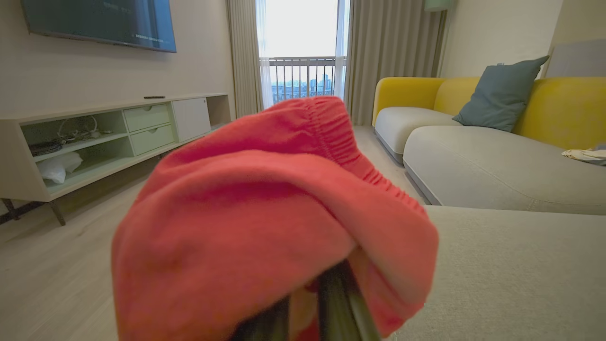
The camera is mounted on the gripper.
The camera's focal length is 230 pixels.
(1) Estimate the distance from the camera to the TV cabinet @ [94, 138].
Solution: About 1.23m
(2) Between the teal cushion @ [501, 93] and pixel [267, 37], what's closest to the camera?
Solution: The teal cushion @ [501, 93]
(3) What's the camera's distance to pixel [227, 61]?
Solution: About 3.34m
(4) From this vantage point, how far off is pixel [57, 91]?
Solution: About 1.26m
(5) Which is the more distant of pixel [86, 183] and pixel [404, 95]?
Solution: Pixel [404, 95]
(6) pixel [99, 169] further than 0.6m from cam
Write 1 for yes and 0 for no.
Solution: 1
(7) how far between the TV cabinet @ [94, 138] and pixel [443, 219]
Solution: About 1.61m
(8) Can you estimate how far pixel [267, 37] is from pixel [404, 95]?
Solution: About 2.19m
